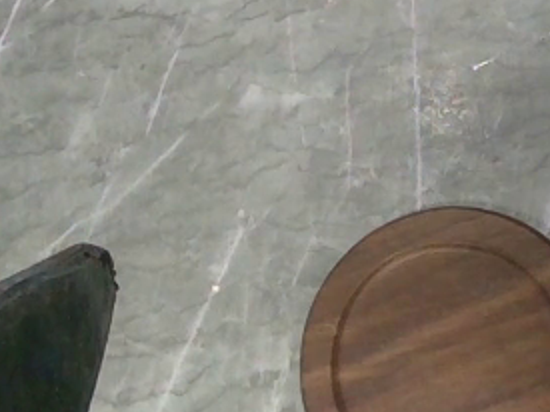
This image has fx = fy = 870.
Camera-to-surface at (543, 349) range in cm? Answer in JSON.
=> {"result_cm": 23.1}
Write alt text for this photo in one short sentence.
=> A round wooden piece with a grooved rim rests on a grey, stone-like surface, with a dark gripper tip at the lower left.
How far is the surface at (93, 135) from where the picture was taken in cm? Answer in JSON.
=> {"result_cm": 31.5}
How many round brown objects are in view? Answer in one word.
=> One
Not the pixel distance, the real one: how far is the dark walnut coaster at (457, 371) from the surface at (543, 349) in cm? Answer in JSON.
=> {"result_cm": 2.5}
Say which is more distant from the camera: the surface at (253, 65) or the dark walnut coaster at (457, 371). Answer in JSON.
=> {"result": "surface at (253, 65)"}
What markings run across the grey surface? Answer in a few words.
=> Thin pale streaks
